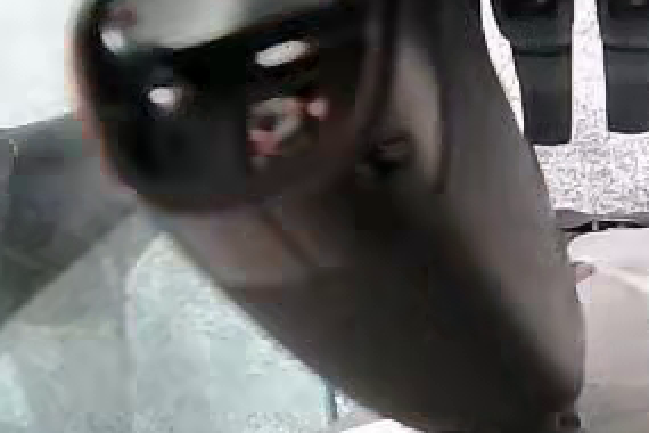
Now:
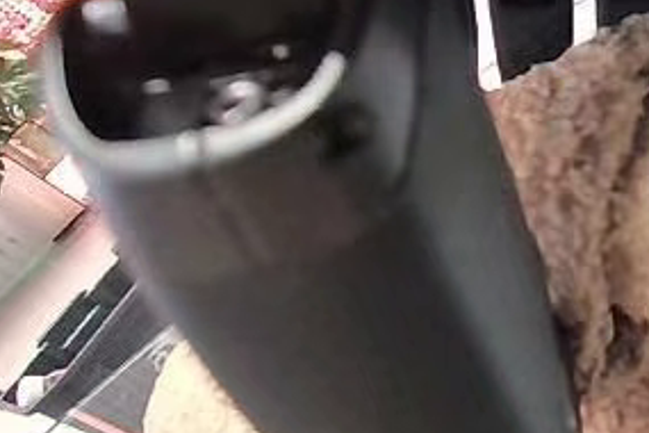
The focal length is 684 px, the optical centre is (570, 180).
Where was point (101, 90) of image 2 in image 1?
on the gripper
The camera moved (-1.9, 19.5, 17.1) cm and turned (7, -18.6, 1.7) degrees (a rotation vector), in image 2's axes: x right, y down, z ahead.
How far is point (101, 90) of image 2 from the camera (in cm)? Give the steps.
In image 1: it moves with the camera, so can't triangulate
Estimated depth ≈ 5.7 cm
